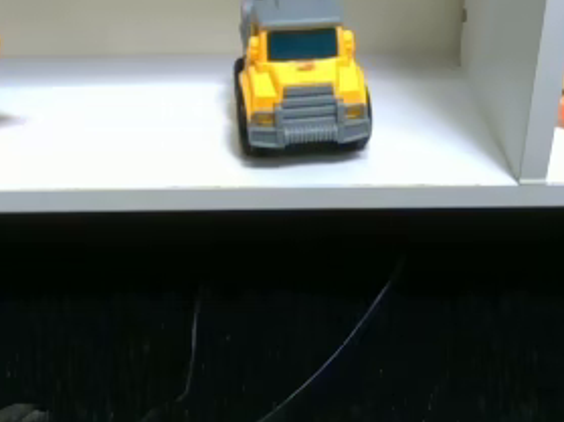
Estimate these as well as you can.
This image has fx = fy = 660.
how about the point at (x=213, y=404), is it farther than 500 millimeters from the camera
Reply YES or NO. NO
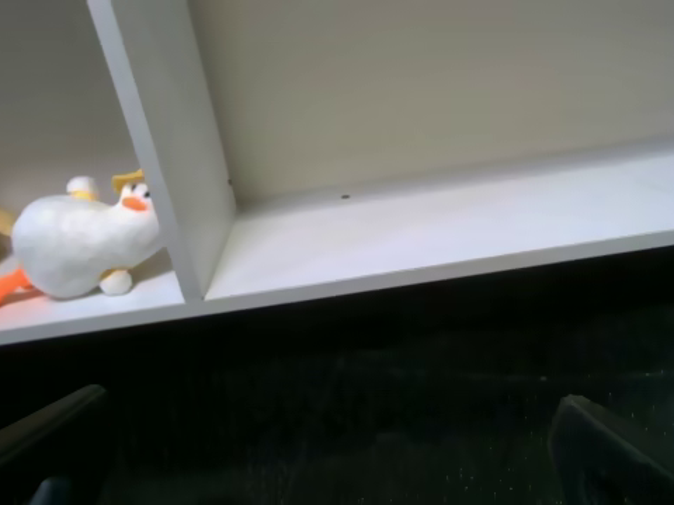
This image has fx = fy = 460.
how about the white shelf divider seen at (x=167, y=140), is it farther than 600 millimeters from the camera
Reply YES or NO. NO
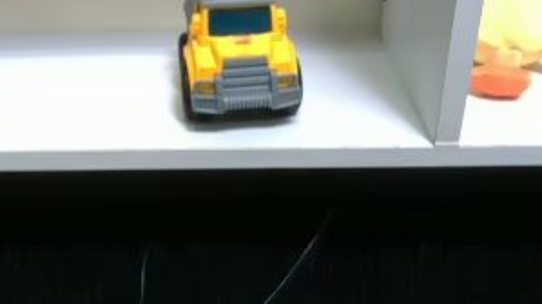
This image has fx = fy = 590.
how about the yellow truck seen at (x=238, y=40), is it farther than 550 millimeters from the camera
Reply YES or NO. NO
